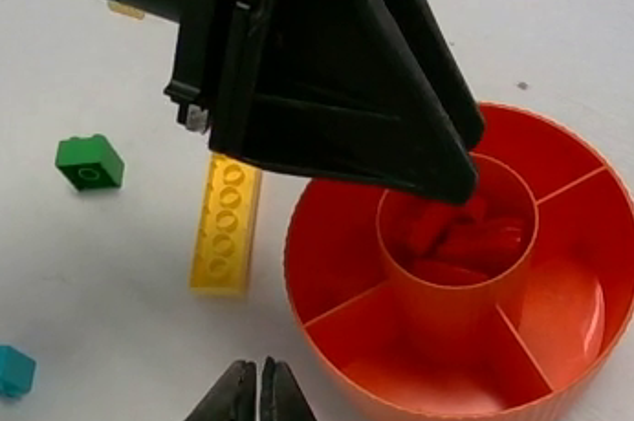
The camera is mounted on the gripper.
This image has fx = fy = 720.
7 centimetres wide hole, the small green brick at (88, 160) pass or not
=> Yes.
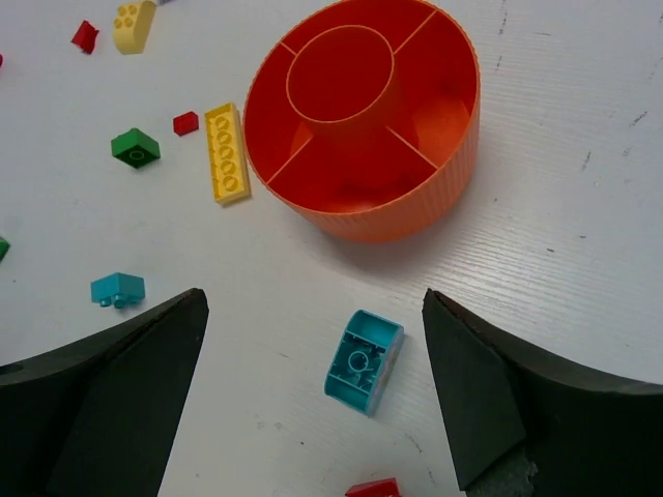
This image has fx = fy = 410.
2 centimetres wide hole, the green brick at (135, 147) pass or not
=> No.
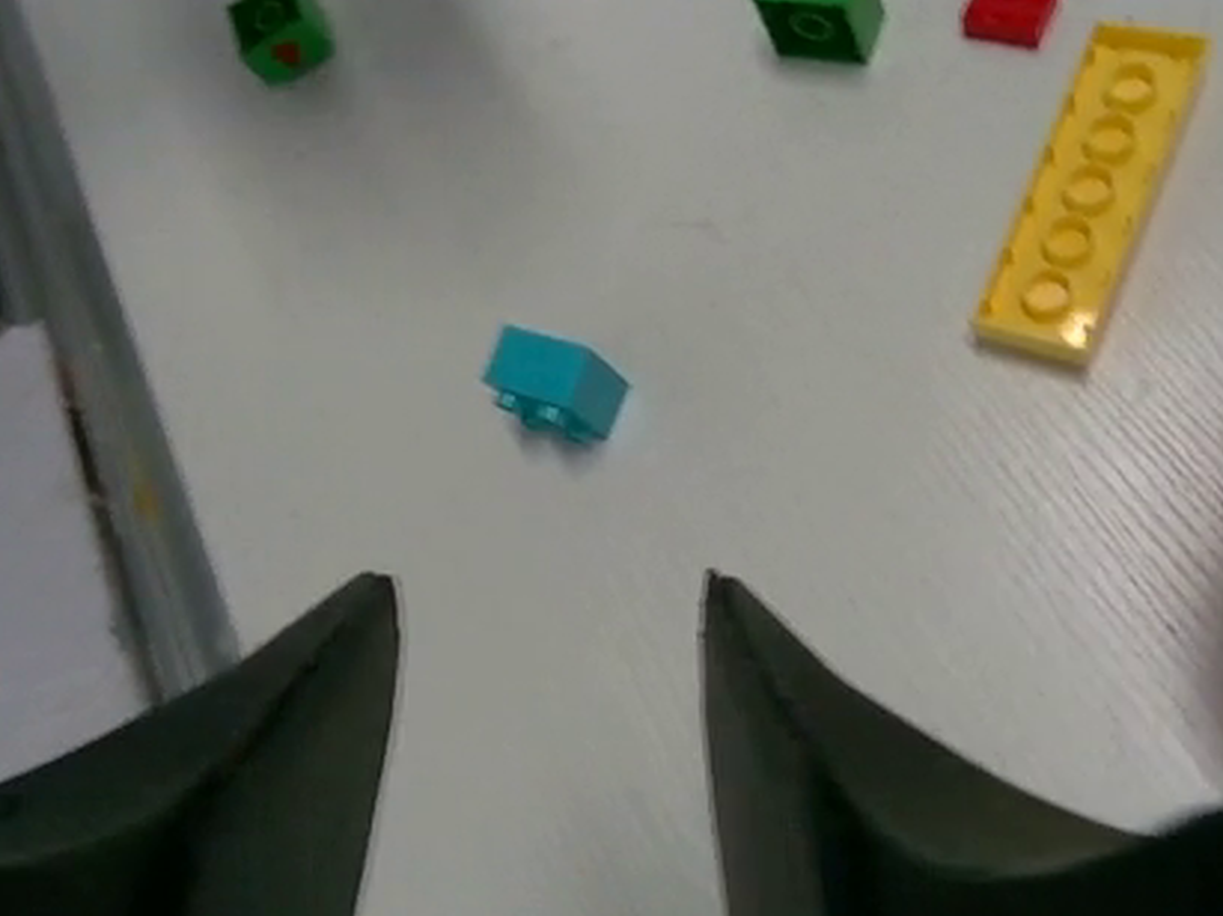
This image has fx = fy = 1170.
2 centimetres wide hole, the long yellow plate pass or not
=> No.
